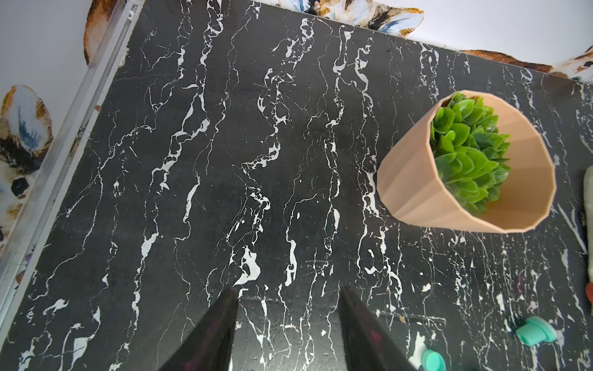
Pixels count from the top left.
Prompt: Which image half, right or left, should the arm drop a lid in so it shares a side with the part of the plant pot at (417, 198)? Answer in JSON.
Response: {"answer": "right"}

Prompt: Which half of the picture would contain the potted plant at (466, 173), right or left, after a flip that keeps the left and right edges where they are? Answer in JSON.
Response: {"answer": "right"}

